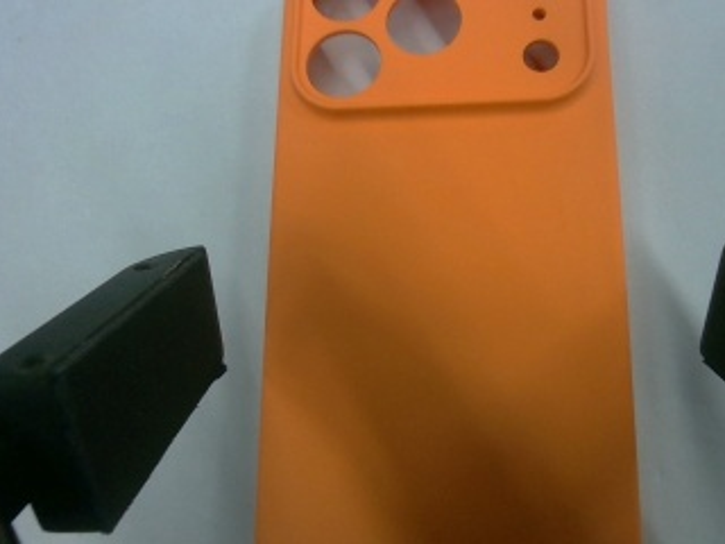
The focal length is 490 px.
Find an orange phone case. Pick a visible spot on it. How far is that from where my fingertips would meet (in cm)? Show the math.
Where the fingertips would meet: pixel (464, 300), depth ~ 11.2 cm
Orange phone case: pixel (447, 395), depth ~ 9.7 cm
Forward = object depth - fingertip depth = 9.7 - 11.2 = -1.5 cm
Right of the fingertips ~ -0.4 cm
Down from the fingertips ~ 1.8 cm
Straight-line distance = sqrt(forward**2 + right**2 + down**2) = sqrt((-1.5)**2 + (-0.4)**2 + 1.8**2) = 2.4 cm
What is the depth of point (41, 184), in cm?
12.6
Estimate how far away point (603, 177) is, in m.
0.102
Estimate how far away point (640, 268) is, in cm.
10.9
